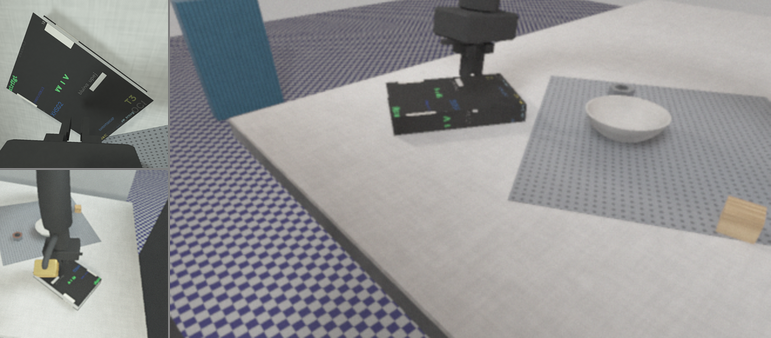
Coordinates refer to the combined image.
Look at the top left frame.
(1) Determine the distance from the book at column 73, row 80 to the spot at column 58, row 131. In inches, please. Leave out the unit.
Solution: 5.5
(2) The spot at column 75, row 65 closer than the spot at column 108, row 131?
Solution: Yes.
(3) How far into the scene is the book at column 73, row 80, counting from the camera (inches)? Leave out the unit.
Solution: 5.9
(4) What distance separates the spot at column 82, row 61 from the spot at column 75, row 65 (inches)? Leave out the unit.
Solution: 0.4
(5) depth from camera for the spot at column 48, row 50
In inches, please. Leave out the unit.
Solution: 5.5
